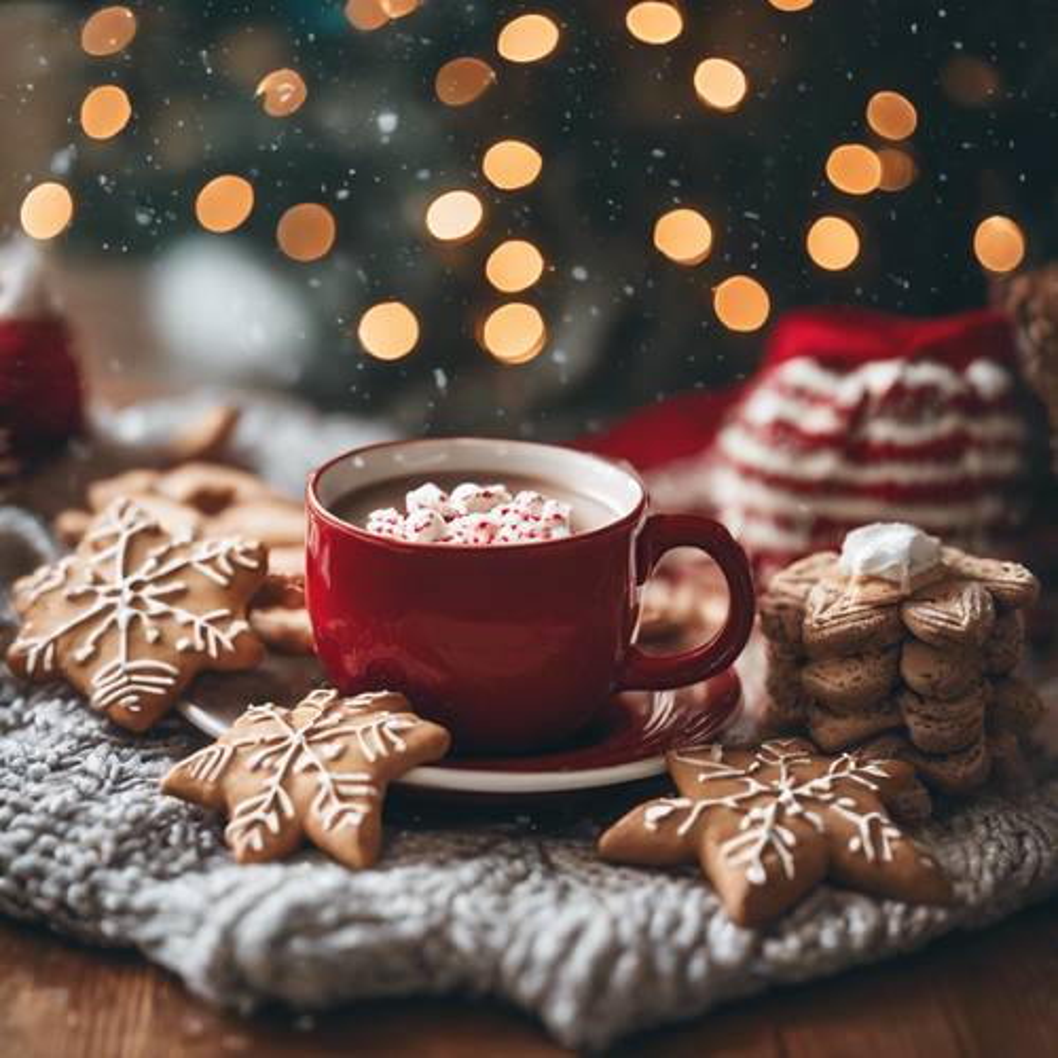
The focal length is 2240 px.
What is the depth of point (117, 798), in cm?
59.6
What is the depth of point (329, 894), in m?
0.547
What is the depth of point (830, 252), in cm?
76.3
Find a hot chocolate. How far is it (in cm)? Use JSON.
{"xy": [472, 511], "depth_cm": 61.8}
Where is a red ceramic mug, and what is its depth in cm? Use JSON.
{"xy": [502, 599], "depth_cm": 59.0}
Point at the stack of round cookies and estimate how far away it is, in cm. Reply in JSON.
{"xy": [902, 654], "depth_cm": 60.4}
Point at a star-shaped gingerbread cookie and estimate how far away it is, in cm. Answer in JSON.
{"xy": [781, 828], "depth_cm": 56.5}
